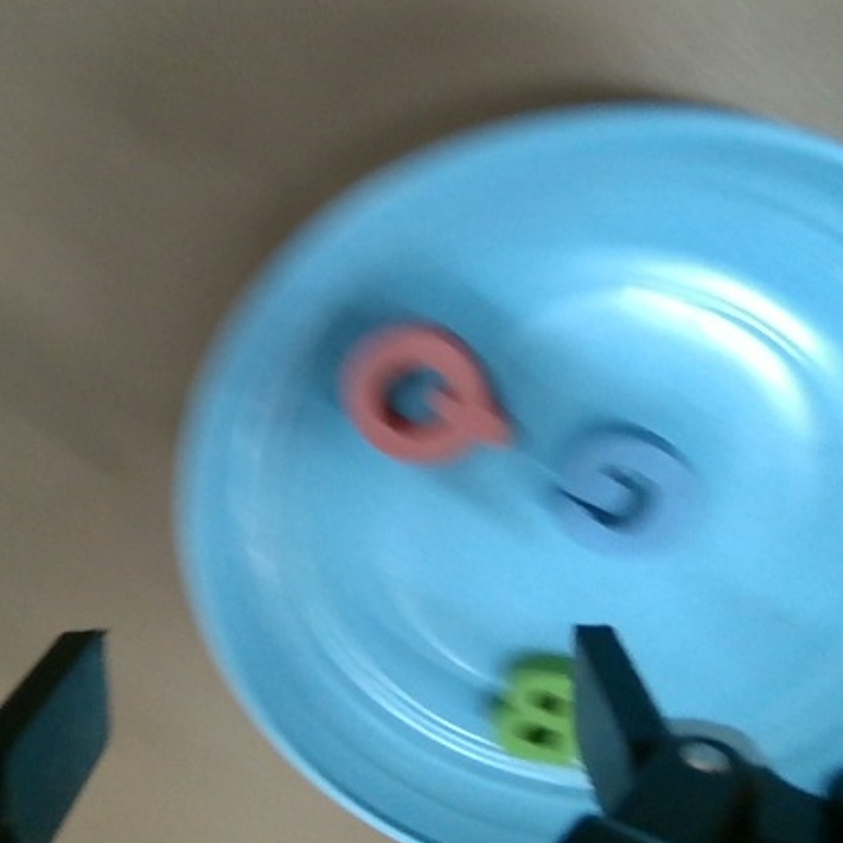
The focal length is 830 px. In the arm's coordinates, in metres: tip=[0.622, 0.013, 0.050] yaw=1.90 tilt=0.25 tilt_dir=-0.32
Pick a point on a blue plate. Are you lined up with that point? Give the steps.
Blue plate: at (713, 289)
Going straight down, the gripper lands at: (375, 528)
Offset right in the picture ≈ 0.075 m
Offset up in the picture ≈ 0.063 m
Picture right, in the arm's axes = (cos(yaw), sin(yaw)) = (cos(1.90), sin(1.90)) = (-0.323, 0.946)
Picture up, in the arm's axes = (-sin(yaw), cos(yaw)) = (-0.946, -0.323)
Move = offset right * picture right + offset up * picture up = 0.075 * (-0.323, 0.946) + 0.063 * (-0.946, -0.323) = (-0.084, 0.051) m
Goal = tip + move = (0.622, 0.013) + (-0.084, 0.051) = (0.538, 0.064) m
Distance to move = sqrt((-0.084)^2 + 0.051^2) = 0.098 m
Lined up (within 0.02 m)? 0.098 >= 0.02, so no
